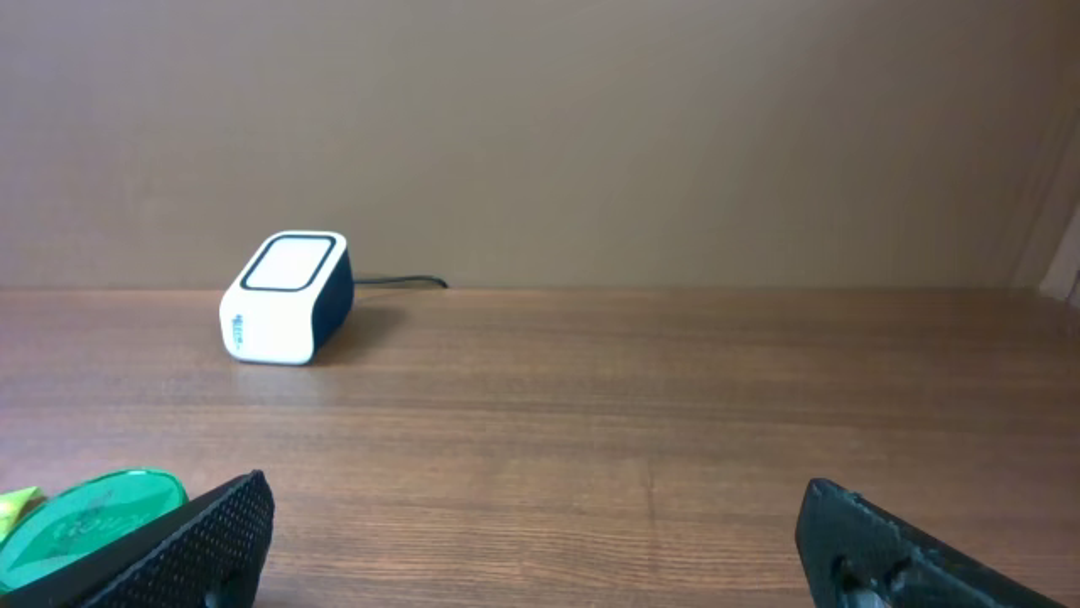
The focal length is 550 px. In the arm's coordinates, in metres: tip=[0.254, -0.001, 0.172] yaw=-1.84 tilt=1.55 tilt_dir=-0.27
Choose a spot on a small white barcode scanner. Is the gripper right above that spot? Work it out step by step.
Small white barcode scanner: pixel (287, 303)
Spot straight below the gripper: below the picture
Gap right in the picture ≈ -0.222 m
Gap up in the picture ≈ 0.358 m
Picture right, in the arm's axes = (cos(yaw), sin(yaw)) = (cos(-1.84), sin(-1.84)) = (-0.266, -0.964)
Picture up, in the arm's axes = (-sin(yaw), cos(yaw)) = (0.964, -0.266)
Move = gap right · picture right + gap up · picture up = -0.222 · (-0.266, -0.964) + 0.358 · (0.964, -0.266) = (0.404, 0.119) m
Target = tip + move = (0.254, -0.001) + (0.404, 0.119) = (0.658, 0.118) m
Distance to move = √(0.404² + 0.119²) = 0.421 m
Lined up (within 0.02 m)? 0.421 ≥ 0.02, so no
